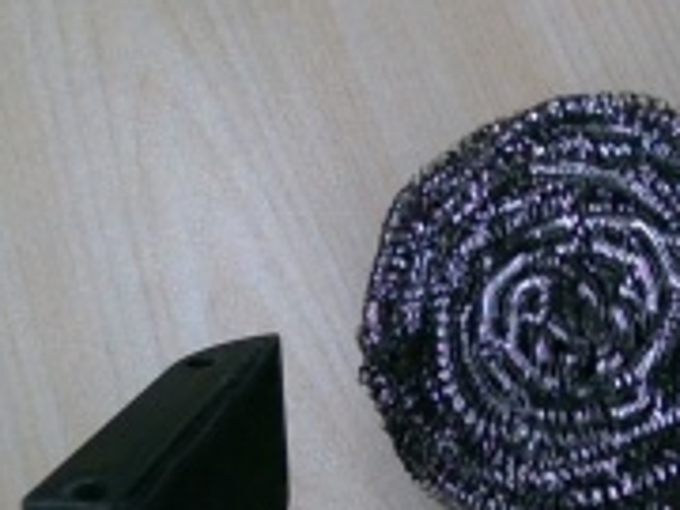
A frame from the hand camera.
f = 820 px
distance camera the surface at (553, 28)
Answer in cm. Number only.
14.5
What is the depth value of the round steel wool scrubber @ (583, 364) (cm)? Number only.
9.3
Distance from camera to the surface at (568, 485): does it exceed 20 cm?
No.
